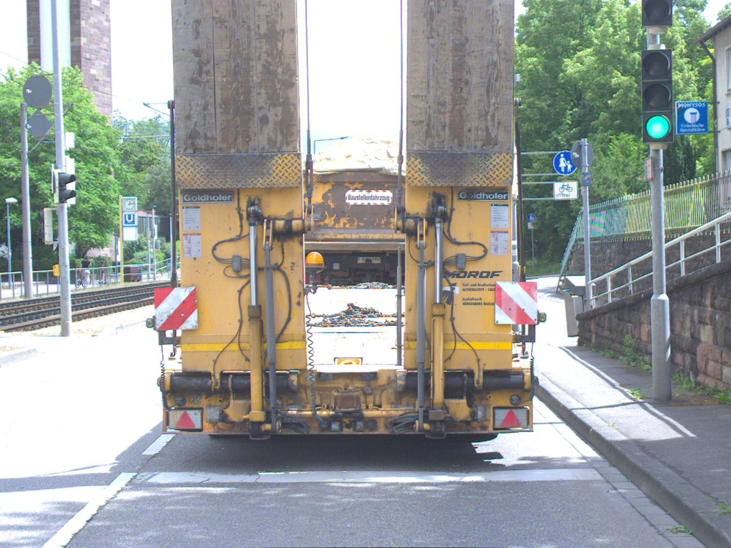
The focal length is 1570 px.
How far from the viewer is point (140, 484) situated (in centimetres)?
1026

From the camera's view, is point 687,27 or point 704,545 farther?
point 687,27

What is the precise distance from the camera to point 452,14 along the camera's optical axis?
10038 mm

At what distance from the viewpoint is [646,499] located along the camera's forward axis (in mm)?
9454

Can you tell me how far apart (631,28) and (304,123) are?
5944 cm

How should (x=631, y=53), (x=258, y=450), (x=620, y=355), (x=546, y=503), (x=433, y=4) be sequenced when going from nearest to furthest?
1. (x=546, y=503)
2. (x=433, y=4)
3. (x=258, y=450)
4. (x=620, y=355)
5. (x=631, y=53)

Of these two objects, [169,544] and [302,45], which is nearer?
[169,544]

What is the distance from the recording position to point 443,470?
10.7 metres

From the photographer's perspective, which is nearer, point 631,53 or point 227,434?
point 227,434

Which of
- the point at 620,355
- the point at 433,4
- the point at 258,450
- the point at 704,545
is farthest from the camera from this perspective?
the point at 620,355

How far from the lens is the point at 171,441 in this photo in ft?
41.1

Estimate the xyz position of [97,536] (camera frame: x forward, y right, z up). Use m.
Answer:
(8.36, -1.43, -1.39)

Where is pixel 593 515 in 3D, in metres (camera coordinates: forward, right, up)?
(9.00, 1.31, -1.38)

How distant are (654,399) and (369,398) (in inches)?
180

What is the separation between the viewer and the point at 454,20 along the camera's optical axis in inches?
396

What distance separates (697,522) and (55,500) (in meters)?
3.93

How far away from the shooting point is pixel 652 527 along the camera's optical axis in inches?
338

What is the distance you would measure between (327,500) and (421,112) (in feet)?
8.33

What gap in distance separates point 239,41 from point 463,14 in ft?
4.75

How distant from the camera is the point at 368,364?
1076 centimetres

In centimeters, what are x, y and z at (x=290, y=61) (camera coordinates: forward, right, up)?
(995, -48, 134)

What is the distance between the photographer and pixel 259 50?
392 inches

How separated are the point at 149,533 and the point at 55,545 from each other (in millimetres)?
568
